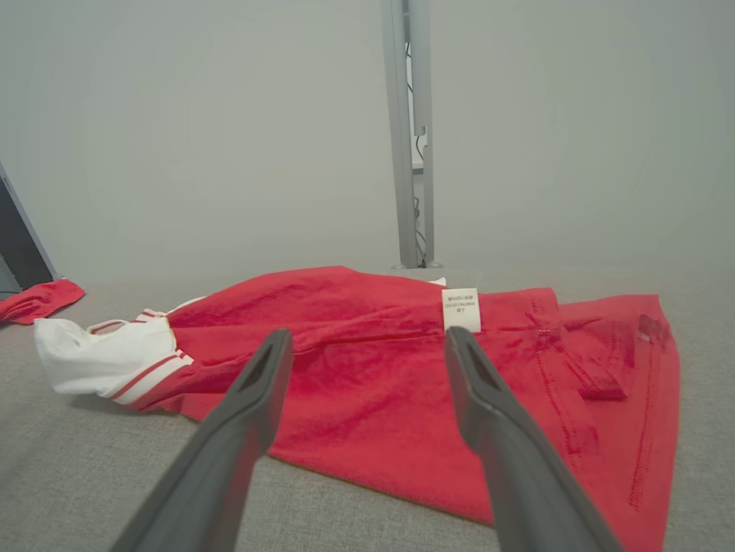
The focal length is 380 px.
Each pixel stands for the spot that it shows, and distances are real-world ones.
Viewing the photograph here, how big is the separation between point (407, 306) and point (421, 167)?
51.2 cm

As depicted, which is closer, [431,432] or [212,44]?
[431,432]

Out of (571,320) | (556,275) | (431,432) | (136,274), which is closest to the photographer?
(431,432)

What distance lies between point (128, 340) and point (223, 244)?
0.633 metres

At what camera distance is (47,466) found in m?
0.231

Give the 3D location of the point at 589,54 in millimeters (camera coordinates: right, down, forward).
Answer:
(338, -336, 594)

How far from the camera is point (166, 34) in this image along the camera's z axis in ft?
2.323

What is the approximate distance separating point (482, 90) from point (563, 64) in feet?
0.403

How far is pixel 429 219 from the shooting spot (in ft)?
2.509

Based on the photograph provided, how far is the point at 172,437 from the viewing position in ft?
0.792

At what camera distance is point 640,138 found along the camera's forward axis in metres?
0.622

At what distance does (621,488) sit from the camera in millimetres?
177

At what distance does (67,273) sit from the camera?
3.360 feet

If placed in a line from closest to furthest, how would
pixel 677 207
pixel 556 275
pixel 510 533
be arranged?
pixel 510 533 < pixel 556 275 < pixel 677 207

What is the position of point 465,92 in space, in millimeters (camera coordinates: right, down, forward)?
(163, -306, 657)

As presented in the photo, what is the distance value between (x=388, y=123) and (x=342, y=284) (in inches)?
19.07

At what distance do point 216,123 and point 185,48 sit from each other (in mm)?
133

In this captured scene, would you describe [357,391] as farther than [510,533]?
Yes

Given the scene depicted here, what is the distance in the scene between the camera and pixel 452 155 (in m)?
0.702

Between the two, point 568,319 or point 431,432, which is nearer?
point 431,432

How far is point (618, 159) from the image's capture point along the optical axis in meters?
0.642

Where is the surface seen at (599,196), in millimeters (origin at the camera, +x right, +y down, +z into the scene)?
(404, -138, 672)

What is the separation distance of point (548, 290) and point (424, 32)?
548 millimetres
